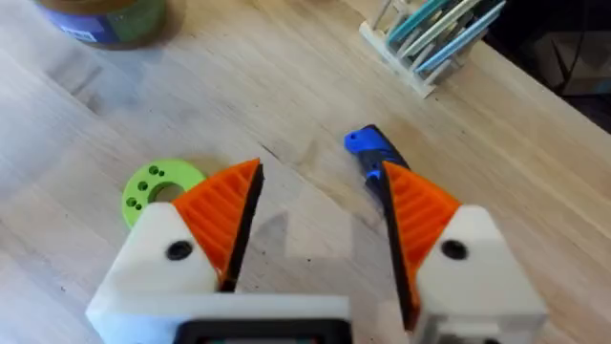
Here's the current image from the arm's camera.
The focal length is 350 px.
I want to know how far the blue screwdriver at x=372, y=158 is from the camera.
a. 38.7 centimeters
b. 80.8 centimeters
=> a.
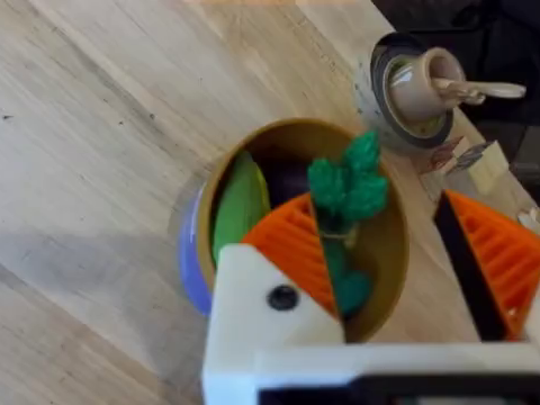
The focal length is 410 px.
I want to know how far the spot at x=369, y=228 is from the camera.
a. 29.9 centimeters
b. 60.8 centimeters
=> a.
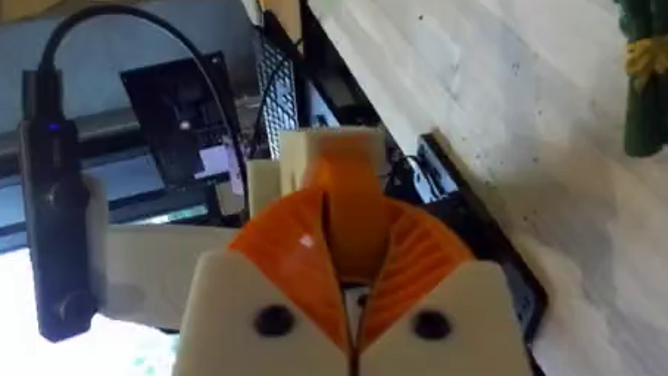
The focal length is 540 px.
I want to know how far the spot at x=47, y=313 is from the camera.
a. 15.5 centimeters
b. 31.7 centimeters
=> b.
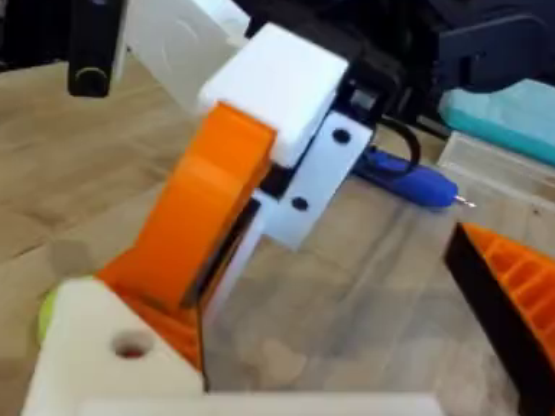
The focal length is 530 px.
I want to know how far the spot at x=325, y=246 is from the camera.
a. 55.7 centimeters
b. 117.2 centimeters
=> a.
